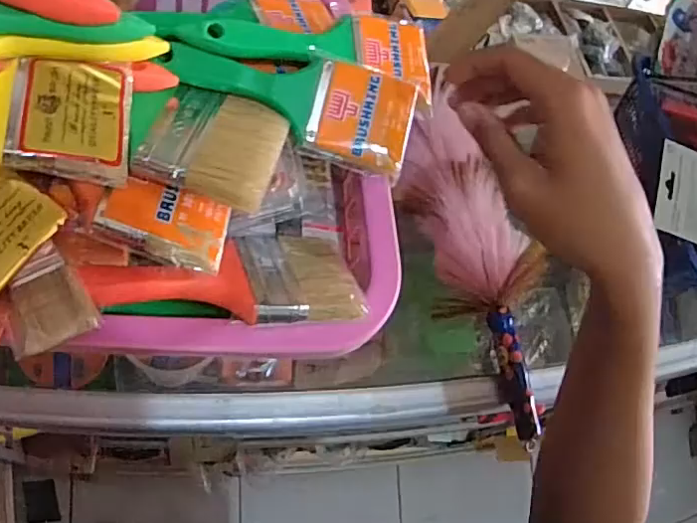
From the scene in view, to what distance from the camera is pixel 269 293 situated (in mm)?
344

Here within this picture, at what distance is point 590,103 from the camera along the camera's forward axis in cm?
28.5

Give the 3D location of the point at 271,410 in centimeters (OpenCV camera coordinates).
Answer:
(-5.6, 11.7, 47.0)

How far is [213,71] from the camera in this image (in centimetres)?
37.1

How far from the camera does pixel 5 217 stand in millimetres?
283

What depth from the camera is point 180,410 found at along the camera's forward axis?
1.484ft

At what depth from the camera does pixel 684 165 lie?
1.822 feet

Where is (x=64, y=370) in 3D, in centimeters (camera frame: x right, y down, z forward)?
(-27.3, 11.6, 55.3)

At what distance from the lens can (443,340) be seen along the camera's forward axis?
0.675m

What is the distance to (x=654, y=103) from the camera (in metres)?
0.625

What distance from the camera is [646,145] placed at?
2.140 ft

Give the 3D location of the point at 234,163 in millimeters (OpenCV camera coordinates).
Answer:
(-65, -56, 343)

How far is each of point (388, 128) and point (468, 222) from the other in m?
0.173
